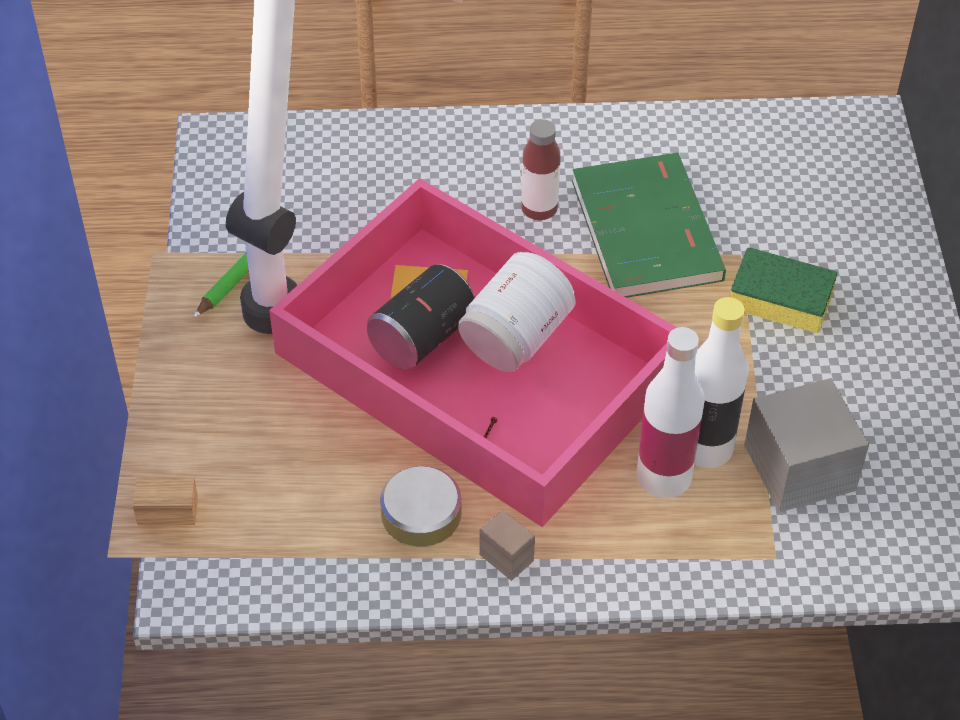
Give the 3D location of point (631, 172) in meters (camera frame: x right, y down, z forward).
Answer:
(0.184, -0.228, 2.262)

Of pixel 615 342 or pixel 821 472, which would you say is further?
pixel 615 342

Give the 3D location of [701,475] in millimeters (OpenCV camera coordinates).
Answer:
(239, 124, 2006)

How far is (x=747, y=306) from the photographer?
213.7 cm

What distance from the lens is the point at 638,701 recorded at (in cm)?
270.2

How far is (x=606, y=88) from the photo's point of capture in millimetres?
3512

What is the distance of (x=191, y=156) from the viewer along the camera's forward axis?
230.5 centimetres

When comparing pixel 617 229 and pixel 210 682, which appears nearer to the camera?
pixel 617 229

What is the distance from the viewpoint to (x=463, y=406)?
205.9 centimetres

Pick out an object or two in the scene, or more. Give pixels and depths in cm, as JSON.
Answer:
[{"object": "sponge", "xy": [783, 289], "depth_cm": 212.4}, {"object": "bottle", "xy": [721, 384], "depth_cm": 190.1}]

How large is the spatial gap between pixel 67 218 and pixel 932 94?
1.099m

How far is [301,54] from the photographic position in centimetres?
356.8

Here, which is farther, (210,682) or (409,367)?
(210,682)

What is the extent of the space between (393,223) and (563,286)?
0.262m

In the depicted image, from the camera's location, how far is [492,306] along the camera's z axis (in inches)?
77.70

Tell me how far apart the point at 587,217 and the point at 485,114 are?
22.2cm

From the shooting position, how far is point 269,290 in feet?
6.841

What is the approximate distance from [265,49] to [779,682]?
4.373ft
